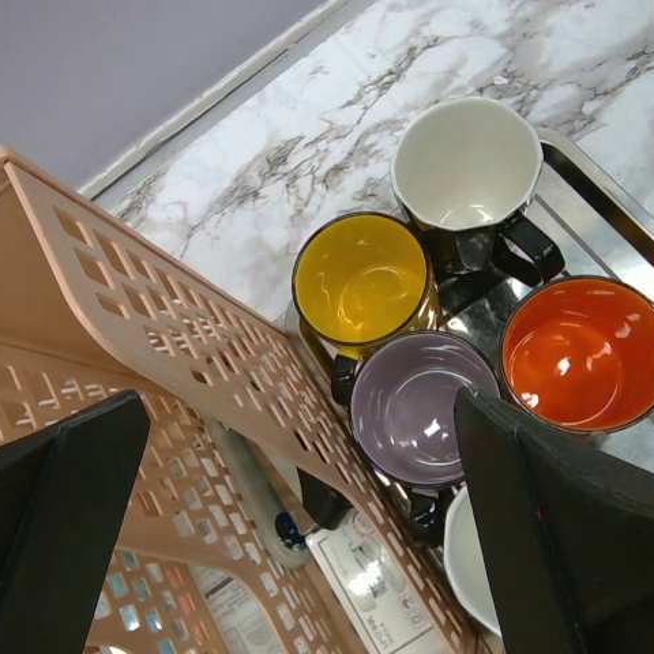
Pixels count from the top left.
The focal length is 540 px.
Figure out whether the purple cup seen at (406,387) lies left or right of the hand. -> right
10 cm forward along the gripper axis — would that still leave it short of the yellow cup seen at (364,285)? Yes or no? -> yes
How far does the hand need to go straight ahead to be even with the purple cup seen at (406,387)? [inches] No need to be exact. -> 5 in
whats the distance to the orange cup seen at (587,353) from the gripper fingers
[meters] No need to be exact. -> 0.25 m
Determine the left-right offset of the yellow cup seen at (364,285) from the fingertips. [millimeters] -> right 39 mm
